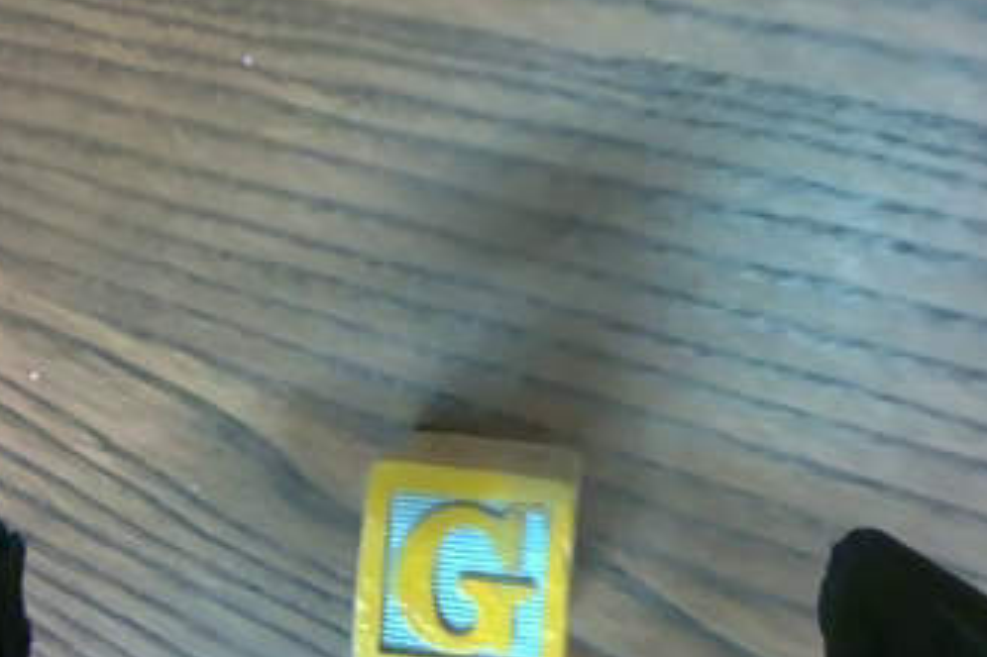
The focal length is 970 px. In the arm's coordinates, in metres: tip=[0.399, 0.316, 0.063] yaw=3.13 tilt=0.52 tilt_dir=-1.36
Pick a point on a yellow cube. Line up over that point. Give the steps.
Yellow cube: pixel (465, 563)
Spot straight below the gripper: (483, 495)
Offset right in the image ≈ -0.003 m
Offset up in the image ≈ -0.009 m
Image right, in the arm's axes = (cos(yaw), sin(yaw)) = (cos(3.13), sin(3.13)) = (-1.000, 0.012)
Image up, in the arm's axes = (-sin(yaw), cos(yaw)) = (-0.012, -1.000)
Move = offset right × image right + offset up × image up = -0.003 × (-1.000, 0.012) + (-0.009) × (-0.012, -1.000) = (0.003, 0.009) m
New position = tip + move = (0.399, 0.316) + (0.003, 0.009) = (0.402, 0.325) m
Distance to move = √(0.003² + 0.009²) = 0.009 m
Lined up before moving (within 0.02 m)? 0.009 < 0.02, so yes
